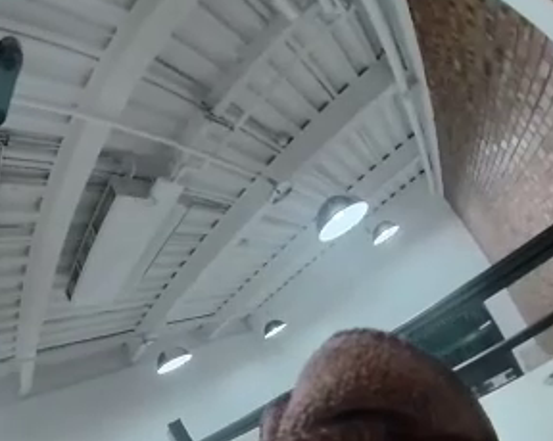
Query: distance camera the surface at 456,273
Options: 0.99 metres | 2.18 metres | 4.80 metres | 0.45 metres
Result: 4.80 metres
Query: Quick one: depth of the surface at 175,246?
Options: 3.44 metres | 5.88 metres
Result: 3.44 metres
Query: Distance of the surface at 160,246 from the lens?
Options: 5.45 metres | 7.66 metres | 2.76 metres | 3.88 metres
Result: 2.76 metres
Query: Estimate how far from the lens the surface at 367,148 is.
Options: 2.55 metres | 4.01 metres
Result: 4.01 metres
Query: The surface at 106,430 and the surface at 306,326: which of them is farther from the lens?
Options: the surface at 306,326 | the surface at 106,430
Result: the surface at 306,326
Query: the camera and the surface at 114,326 more than 3 metres apart?
Options: No | Yes
Result: Yes
